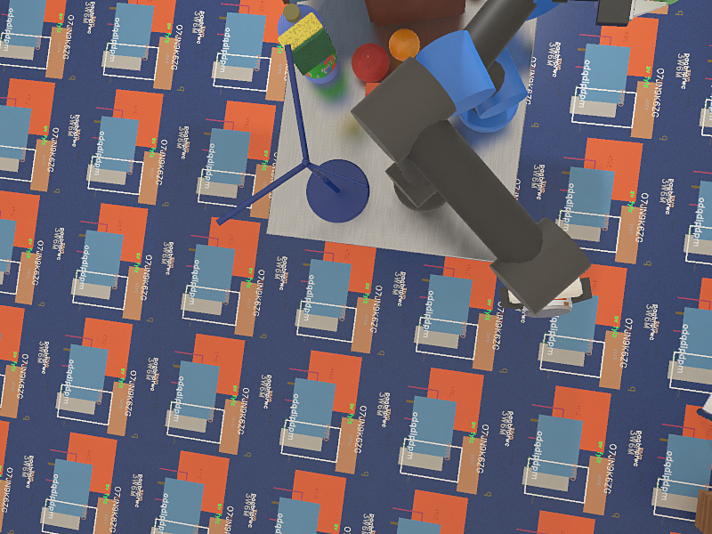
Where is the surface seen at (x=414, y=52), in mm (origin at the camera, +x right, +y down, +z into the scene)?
(125, -460, 1537)

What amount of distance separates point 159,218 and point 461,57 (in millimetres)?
1468

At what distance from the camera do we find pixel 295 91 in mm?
1187

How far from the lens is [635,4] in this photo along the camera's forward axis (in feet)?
4.191

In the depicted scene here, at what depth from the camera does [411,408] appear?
227.4 cm

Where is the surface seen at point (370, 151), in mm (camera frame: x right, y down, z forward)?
(33, -255, 1586)

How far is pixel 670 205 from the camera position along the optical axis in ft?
7.202

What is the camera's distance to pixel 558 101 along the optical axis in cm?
224.3

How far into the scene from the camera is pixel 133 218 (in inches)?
94.52

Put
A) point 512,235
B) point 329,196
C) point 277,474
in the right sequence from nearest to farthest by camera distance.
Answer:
point 512,235
point 329,196
point 277,474

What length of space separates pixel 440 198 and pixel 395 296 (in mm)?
799

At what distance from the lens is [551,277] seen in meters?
1.008

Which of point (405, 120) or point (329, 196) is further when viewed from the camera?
point (329, 196)

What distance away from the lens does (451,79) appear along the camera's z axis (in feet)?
3.924

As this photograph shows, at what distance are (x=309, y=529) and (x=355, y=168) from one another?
1.297 metres

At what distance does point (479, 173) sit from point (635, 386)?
1481 mm

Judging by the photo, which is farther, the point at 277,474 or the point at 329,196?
the point at 277,474

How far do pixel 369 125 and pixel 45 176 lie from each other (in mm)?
1855

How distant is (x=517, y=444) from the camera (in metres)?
2.232

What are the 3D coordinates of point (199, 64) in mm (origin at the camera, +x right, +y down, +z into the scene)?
(-521, -675, 2387)

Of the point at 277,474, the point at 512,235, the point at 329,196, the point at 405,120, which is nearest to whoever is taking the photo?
the point at 405,120

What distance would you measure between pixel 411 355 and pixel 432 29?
3.502 ft

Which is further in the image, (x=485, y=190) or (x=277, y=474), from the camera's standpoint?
(x=277, y=474)
